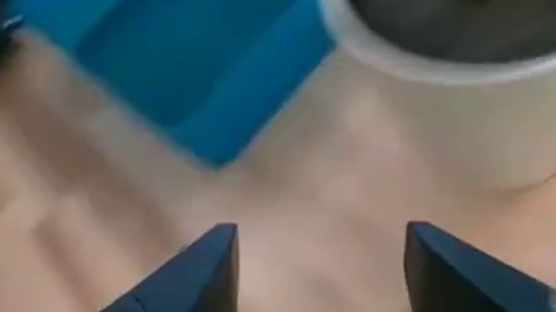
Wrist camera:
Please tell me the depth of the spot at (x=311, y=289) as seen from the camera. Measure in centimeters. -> Estimated at 32.1 centimeters.
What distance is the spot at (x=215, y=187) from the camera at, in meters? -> I'd estimate 0.382 meters.
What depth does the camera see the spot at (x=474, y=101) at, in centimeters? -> Its depth is about 21.4 centimeters.
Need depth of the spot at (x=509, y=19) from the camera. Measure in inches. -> Approximately 8.5 inches.
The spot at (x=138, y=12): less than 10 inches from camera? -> No
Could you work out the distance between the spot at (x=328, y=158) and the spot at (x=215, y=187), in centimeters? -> Approximately 8.2 centimeters.
